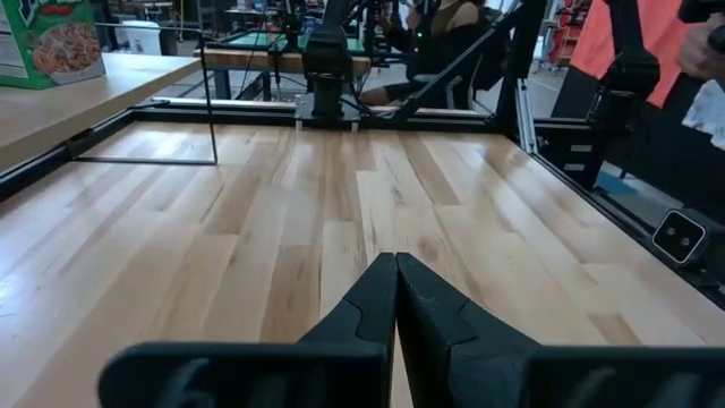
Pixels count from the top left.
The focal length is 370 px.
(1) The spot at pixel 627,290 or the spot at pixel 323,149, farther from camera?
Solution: The spot at pixel 323,149 is farther.
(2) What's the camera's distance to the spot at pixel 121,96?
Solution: Around 298 millimetres.
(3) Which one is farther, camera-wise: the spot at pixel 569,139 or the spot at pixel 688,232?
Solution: It's the spot at pixel 569,139.
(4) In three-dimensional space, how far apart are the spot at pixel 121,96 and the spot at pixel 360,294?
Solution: They're about 316 millimetres apart.
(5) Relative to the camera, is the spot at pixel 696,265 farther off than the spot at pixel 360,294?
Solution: yes
